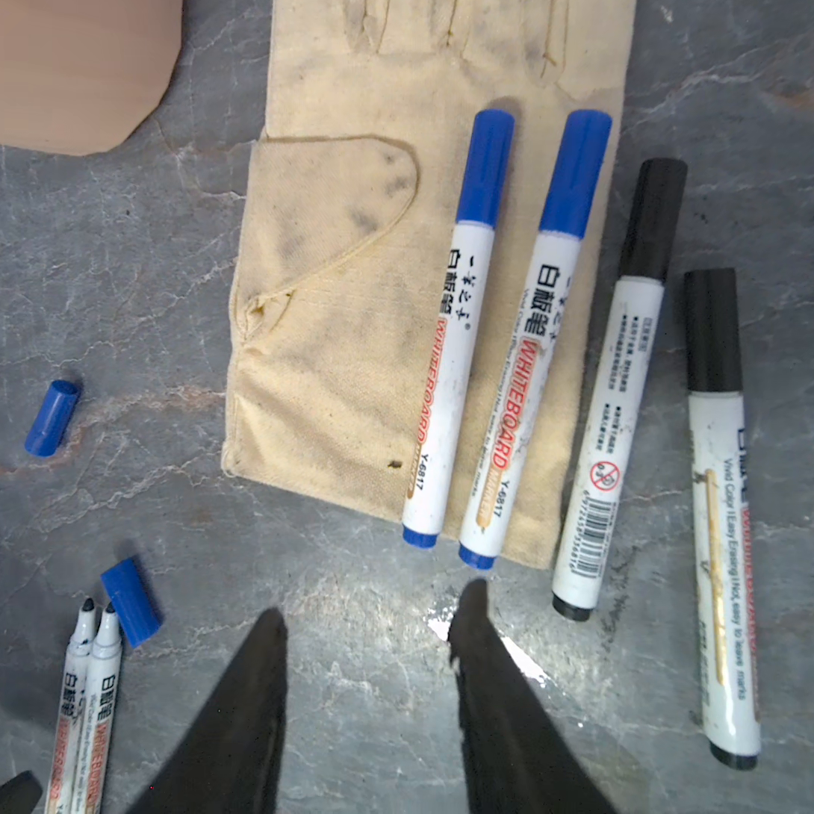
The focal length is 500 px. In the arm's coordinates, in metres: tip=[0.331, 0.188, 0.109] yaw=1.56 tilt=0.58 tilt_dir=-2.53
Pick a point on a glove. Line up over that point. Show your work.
Glove: pixel (345, 306)
Going straight down, the gripper lands at: (451, 508)
Error right in the picture ≈ -0.043 m
Error up in the picture ≈ 0.067 m
Picture right, in the arm's axes = (cos(yaw), sin(yaw)) = (cos(1.56), sin(1.56)) = (0.011, 1.000)
Picture up, in the arm's axes = (-sin(yaw), cos(yaw)) = (-1.000, 0.011)
Move = error right × picture right + error up × picture up = -0.043 × (0.011, 1.000) + 0.067 × (-1.000, 0.011) = (-0.067, -0.042) m
Target = tip + move = (0.331, 0.188) + (-0.067, -0.042) = (0.264, 0.146) m
Length of the move = √((-0.067)² + (-0.042)²) = 0.079 m
Already lined up (within 0.02 m)? 0.079 ≥ 0.02, so no
